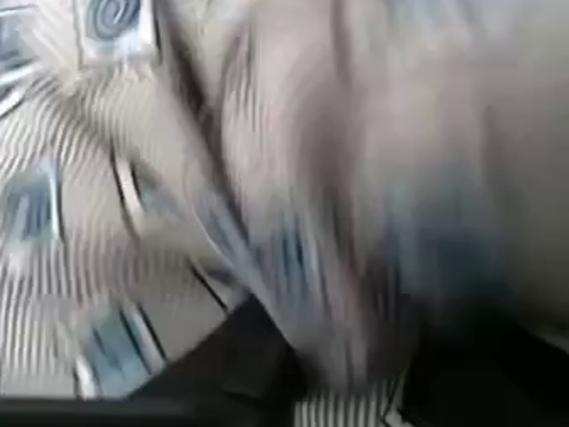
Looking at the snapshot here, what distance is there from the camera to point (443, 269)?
8.5 cm

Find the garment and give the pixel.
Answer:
[352,345]

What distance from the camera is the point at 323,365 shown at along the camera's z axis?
83 mm

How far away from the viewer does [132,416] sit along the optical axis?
0.04 meters

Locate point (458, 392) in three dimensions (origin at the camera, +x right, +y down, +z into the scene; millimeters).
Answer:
(24, 25, 76)

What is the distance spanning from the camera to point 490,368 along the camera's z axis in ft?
0.22

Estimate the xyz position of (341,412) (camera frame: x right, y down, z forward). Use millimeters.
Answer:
(9, 30, 84)

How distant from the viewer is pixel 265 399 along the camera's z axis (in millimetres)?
61

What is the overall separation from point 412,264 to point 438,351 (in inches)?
0.54

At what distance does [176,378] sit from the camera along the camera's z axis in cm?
6.3

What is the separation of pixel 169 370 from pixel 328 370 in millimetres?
27

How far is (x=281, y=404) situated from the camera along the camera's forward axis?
71mm

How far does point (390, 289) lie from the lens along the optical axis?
85 millimetres
